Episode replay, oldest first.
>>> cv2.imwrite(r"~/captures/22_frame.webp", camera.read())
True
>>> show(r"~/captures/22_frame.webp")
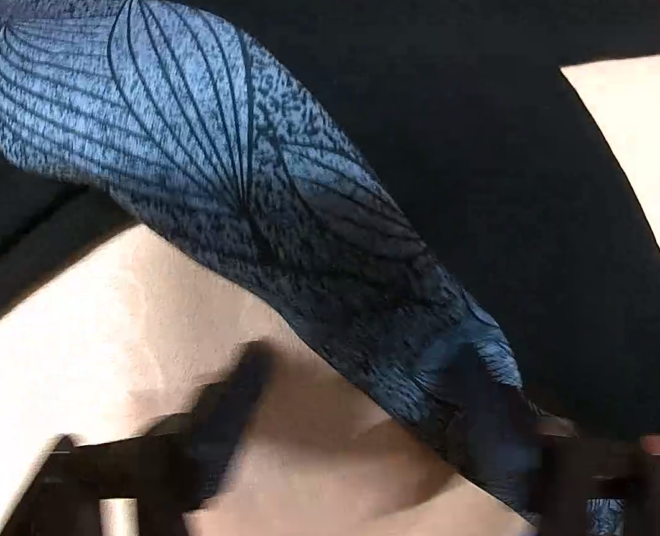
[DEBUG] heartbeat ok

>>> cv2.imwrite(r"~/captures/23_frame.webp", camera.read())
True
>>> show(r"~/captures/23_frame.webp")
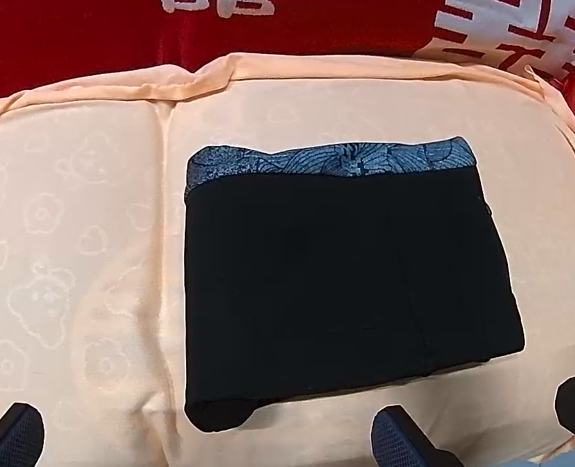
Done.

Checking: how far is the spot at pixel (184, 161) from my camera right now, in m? 0.437
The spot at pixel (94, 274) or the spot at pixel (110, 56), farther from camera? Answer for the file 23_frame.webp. spot at pixel (110, 56)
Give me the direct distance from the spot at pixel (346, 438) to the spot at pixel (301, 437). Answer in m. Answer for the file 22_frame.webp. 0.018
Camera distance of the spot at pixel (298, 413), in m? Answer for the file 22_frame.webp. 0.143
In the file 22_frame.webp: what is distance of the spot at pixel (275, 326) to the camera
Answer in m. 0.141
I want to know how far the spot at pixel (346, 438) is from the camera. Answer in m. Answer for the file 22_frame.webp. 0.146
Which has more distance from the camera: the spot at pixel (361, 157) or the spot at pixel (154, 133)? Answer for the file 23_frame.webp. spot at pixel (154, 133)
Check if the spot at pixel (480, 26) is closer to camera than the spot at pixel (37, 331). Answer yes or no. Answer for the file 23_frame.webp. No
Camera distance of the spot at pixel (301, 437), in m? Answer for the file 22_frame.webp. 0.143
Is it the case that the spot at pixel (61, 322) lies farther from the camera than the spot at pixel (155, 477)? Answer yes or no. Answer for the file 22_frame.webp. Yes
